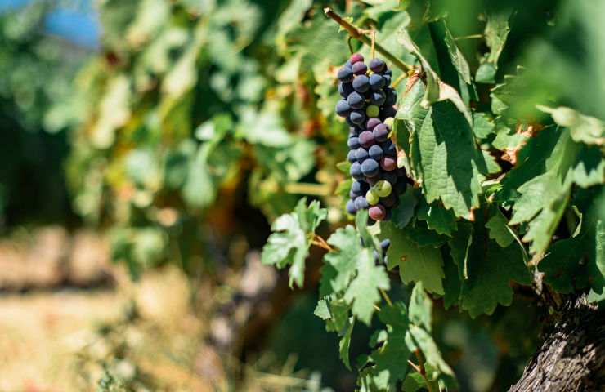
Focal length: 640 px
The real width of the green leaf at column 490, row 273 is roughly 8.2 centimetres.
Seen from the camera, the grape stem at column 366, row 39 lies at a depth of 58.2 centimetres.
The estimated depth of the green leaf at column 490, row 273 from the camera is 57.2 centimetres.
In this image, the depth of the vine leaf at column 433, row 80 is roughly 50.6 centimetres.
